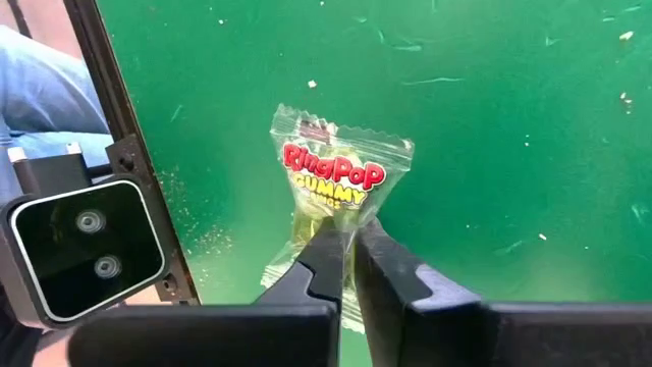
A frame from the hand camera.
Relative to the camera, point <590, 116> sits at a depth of 7 cm.
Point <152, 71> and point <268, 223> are 7 cm apart.
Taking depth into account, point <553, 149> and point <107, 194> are 15 cm apart.
